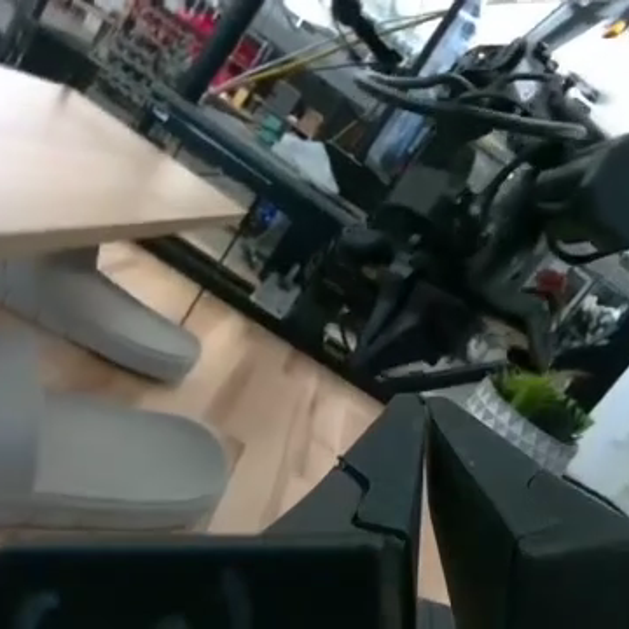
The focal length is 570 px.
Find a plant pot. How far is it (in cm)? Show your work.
Position in the image: (559, 453)
Edge pixels: (474, 392), (569, 464)
Size in pixels = √((569 - 474)² + (464 - 392)²) = 119 px
Actual size ≈ 12.7 cm
Depth = focal length × actual size / size in pixels = 570 × 12.7 / 119 = 60.8 cm
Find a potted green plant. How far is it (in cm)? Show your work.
Position in the image: (519, 402)
Edge pixels: (496, 375), (579, 436)
Size in pixels = √((579 - 496)² + (436 - 375)²) = 103 px
Actual size ≈ 10.9 cm
Depth = focal length × actual size / size in pixels = 570 × 10.9 / 103 = 60.3 cm
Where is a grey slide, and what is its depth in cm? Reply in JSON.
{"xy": [49, 289], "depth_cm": 36.5}
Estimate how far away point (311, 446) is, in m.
0.44
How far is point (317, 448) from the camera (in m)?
0.44
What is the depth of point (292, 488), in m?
0.38
